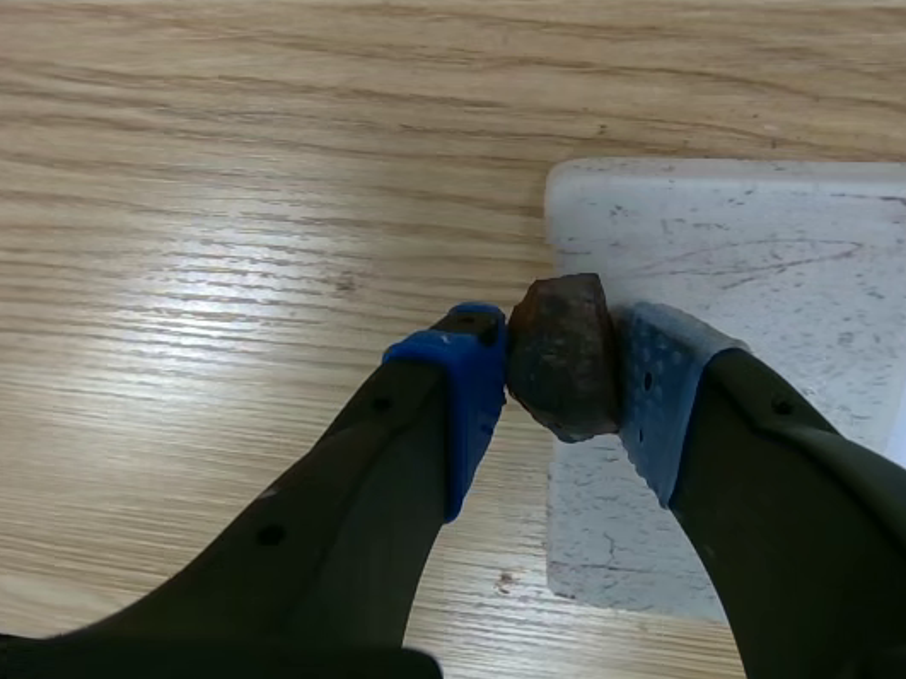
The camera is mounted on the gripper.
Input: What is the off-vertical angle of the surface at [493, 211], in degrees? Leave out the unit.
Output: 90
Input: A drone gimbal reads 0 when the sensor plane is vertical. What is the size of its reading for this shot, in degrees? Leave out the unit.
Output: 57
